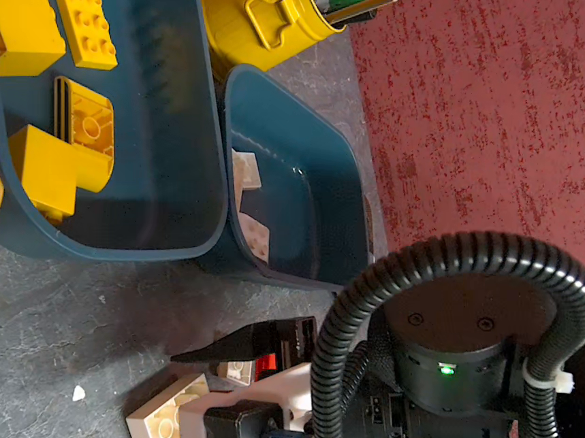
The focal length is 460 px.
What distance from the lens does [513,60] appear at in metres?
0.774

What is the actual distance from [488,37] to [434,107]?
11.2 centimetres

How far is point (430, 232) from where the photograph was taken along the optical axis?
837 millimetres

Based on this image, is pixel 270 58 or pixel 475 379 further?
pixel 270 58

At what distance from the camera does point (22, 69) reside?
259 millimetres

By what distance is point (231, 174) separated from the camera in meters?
0.326

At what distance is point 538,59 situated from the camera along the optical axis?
0.759 m

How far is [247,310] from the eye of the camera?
0.425 meters

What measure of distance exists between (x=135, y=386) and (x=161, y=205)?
12.6cm

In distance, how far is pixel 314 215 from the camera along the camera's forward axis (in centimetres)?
56.0

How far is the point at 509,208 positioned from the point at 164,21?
0.614 meters

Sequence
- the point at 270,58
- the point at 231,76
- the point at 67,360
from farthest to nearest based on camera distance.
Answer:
the point at 270,58 > the point at 231,76 > the point at 67,360

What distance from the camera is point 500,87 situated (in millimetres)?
781

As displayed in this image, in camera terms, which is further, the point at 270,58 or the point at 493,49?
the point at 493,49

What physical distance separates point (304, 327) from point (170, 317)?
110 millimetres

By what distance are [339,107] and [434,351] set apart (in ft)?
1.811

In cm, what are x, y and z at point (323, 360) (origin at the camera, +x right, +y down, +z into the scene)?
(1.0, 4.4, 15.1)

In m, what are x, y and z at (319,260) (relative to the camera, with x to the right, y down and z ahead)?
(0.027, 0.048, 0.546)

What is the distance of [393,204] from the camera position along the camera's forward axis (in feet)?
2.810

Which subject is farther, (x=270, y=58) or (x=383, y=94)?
(x=383, y=94)

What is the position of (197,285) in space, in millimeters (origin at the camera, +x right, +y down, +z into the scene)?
(-80, 52, 371)

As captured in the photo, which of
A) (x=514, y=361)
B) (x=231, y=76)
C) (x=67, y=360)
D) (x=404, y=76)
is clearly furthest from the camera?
(x=404, y=76)

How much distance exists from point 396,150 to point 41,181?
0.698 metres
